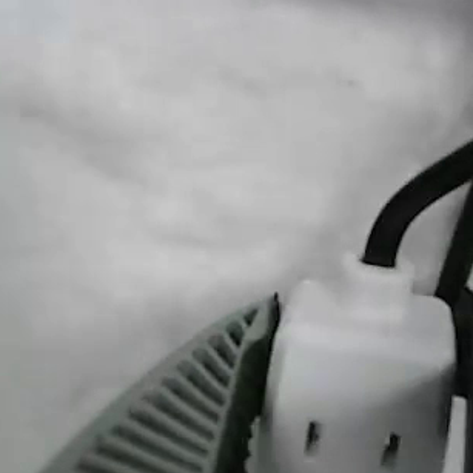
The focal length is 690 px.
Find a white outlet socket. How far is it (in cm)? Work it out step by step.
Pixel: (353, 416)
Edges: (264, 403), (445, 430)
Apparent size = √((445 - 264)² + (430 - 403)²) = 183 px
Real size ≈ 2.7 cm
Depth = focal length · real size / apparent size = 690 · 2.7 / 183 = 10.2 cm
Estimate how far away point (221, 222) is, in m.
0.13
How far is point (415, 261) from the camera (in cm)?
12.9
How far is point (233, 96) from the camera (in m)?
0.12
